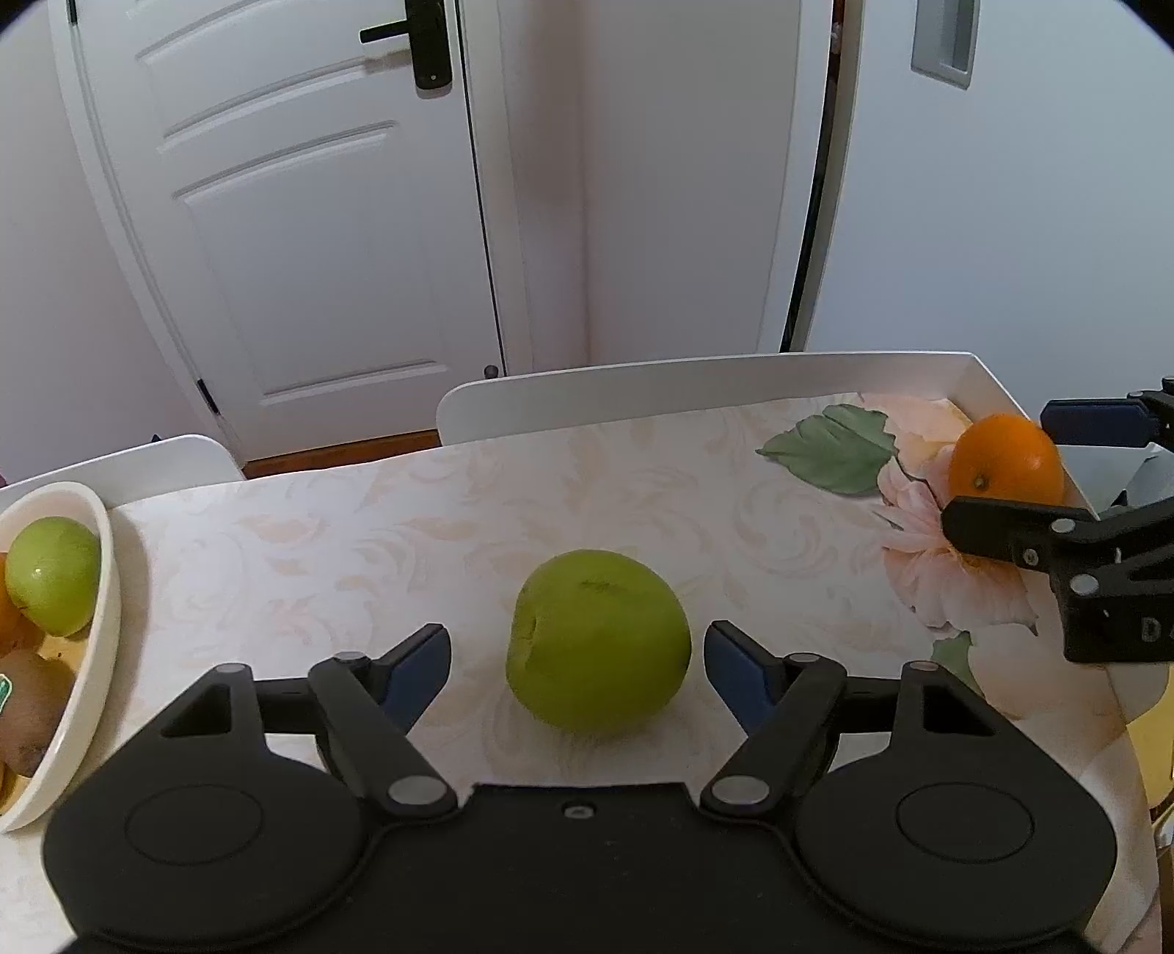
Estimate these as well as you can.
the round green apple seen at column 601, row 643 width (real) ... 5 cm.
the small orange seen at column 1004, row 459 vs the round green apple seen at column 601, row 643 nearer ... The round green apple.
